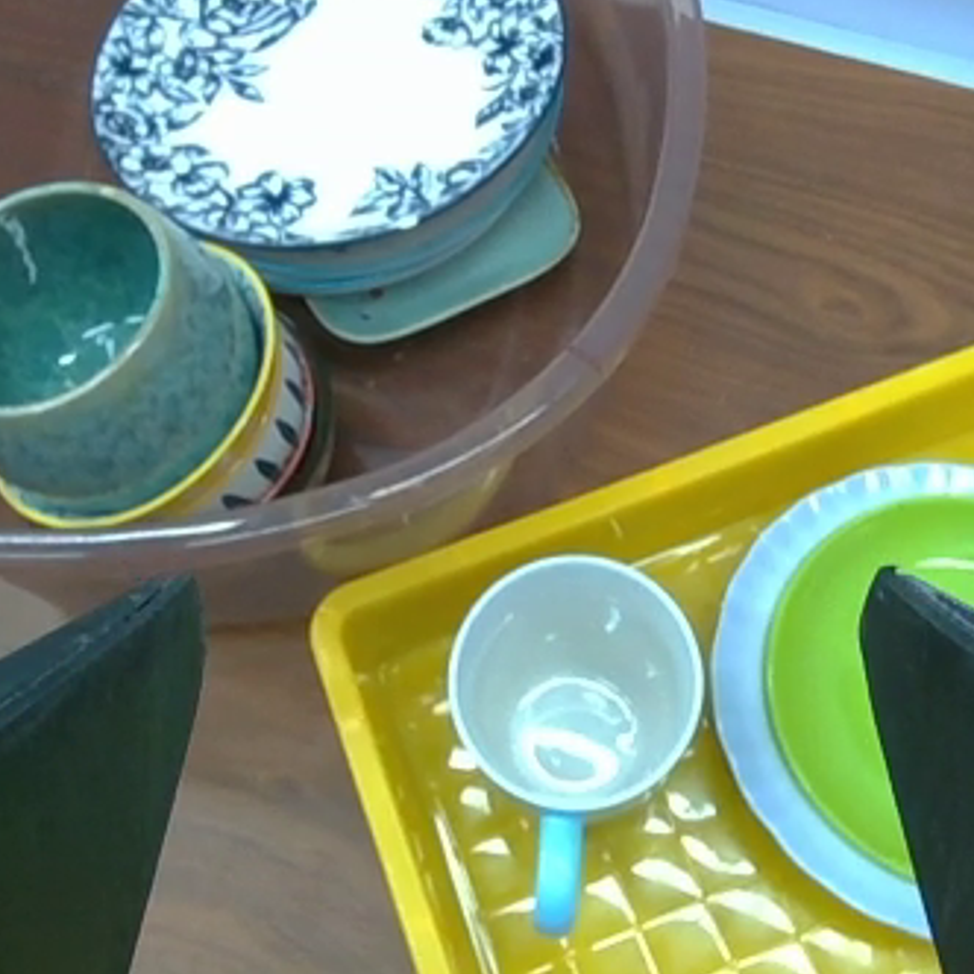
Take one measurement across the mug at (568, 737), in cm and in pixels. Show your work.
Real size ≈ 7.6 cm
Endpoints: (449, 660), (651, 790)
Size in the image = √((651 − 449)² + (790 − 660)²) = 240 px
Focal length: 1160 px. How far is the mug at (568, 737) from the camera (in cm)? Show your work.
Depth = focal length × real size ÷ size in the image = 1160 × 7.6 ÷ 240 = 36.7 cm
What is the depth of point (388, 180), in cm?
49.8
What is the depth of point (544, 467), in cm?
51.9
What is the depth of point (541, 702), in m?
0.379
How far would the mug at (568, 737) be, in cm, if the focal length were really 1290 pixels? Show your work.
Depth = focal length × real size ÷ size in the image = 1290 × 7.6 ÷ 240 = 40.9 cm
